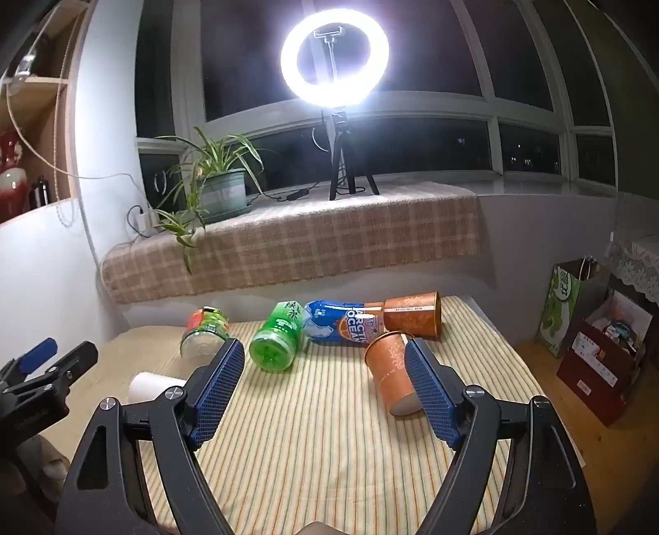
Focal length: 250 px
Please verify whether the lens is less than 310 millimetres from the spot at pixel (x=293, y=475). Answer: Yes
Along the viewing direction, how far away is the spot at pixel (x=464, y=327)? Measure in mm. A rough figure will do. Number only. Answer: 348
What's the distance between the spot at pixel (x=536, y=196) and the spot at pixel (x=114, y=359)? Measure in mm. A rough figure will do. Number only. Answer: 976
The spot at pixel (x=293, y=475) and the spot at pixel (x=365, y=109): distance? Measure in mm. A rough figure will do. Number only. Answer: 1230
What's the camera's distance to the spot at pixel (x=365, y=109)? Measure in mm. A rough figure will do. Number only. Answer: 958
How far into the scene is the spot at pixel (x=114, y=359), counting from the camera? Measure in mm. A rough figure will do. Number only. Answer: 375
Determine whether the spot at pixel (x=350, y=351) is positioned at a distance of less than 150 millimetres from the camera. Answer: No
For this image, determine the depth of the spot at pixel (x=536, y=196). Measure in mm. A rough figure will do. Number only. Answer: 393
